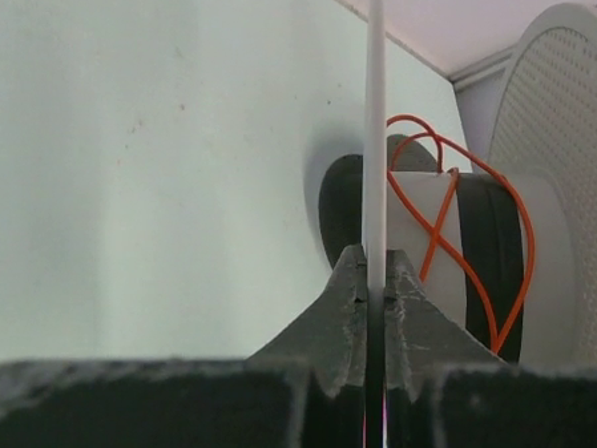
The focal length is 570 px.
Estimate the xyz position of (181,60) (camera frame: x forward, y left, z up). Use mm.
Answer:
(501, 98, 140)

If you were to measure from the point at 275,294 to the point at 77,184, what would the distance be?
0.185 m

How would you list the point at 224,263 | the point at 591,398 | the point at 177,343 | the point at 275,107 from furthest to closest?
the point at 275,107, the point at 224,263, the point at 177,343, the point at 591,398

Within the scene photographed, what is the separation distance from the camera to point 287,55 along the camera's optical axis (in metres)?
0.625

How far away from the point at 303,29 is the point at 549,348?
57.0 cm

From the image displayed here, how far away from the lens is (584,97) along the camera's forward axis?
5.89 inches

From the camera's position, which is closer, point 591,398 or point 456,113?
point 591,398

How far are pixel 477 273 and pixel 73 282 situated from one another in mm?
284

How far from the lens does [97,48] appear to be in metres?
0.441

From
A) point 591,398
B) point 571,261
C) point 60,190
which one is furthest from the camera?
point 60,190

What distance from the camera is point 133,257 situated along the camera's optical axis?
414 mm

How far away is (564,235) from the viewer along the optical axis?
16.0 cm

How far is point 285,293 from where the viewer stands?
0.512 meters

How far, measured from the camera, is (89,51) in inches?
17.15

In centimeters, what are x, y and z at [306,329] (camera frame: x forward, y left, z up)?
(9.2, -0.2, -1.6)

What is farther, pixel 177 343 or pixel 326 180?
pixel 326 180

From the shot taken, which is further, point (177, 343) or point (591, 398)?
point (177, 343)

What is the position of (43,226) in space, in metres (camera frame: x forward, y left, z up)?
(0.374, 0.153, -0.001)

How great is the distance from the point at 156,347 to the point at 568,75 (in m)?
0.327

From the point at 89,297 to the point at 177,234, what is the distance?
0.083 metres

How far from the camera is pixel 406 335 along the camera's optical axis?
86 millimetres

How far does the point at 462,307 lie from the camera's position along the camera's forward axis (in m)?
0.168

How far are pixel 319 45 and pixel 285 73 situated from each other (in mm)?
97
